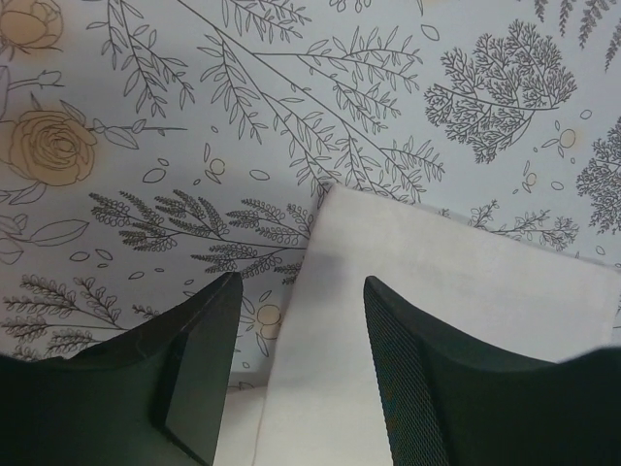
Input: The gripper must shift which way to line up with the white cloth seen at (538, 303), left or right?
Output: right
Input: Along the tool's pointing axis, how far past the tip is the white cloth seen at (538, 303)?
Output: 21 millimetres
